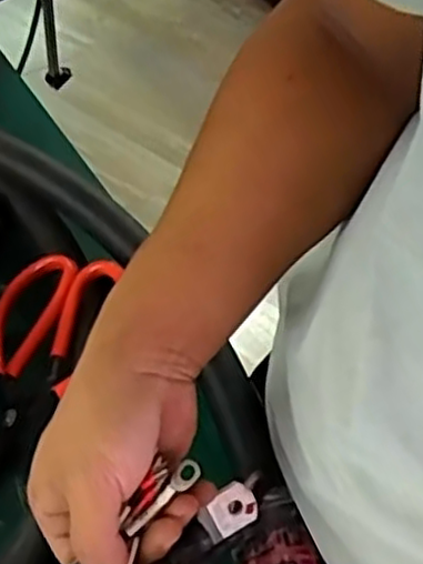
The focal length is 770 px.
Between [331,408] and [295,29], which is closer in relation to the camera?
[331,408]

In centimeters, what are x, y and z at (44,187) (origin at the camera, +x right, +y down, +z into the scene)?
(-12.7, -7.2, 58.2)

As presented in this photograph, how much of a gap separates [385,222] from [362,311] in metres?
0.039

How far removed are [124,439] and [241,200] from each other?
12.9 cm

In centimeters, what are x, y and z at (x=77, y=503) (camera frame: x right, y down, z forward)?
(-6.1, 10.1, 33.8)

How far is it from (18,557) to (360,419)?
219mm

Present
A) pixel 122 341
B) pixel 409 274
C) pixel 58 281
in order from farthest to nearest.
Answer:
pixel 58 281 > pixel 122 341 > pixel 409 274

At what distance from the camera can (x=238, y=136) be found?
0.383 meters

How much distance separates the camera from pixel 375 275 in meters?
0.338

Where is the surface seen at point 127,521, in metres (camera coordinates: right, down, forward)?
(-0.040, 0.115, 0.358)

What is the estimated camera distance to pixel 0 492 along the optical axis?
1.562 feet

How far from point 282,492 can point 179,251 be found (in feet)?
0.538

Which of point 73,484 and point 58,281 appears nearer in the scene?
point 73,484

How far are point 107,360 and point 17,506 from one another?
0.545 ft

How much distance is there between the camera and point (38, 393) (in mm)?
498

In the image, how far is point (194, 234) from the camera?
0.379 m

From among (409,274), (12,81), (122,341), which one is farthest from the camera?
(12,81)

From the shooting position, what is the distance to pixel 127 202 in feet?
6.087

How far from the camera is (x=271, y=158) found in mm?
383

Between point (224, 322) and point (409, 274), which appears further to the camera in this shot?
point (224, 322)

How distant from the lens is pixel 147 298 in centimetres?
36.9

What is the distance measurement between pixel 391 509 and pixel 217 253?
0.143 metres

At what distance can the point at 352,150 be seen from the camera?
1.293ft
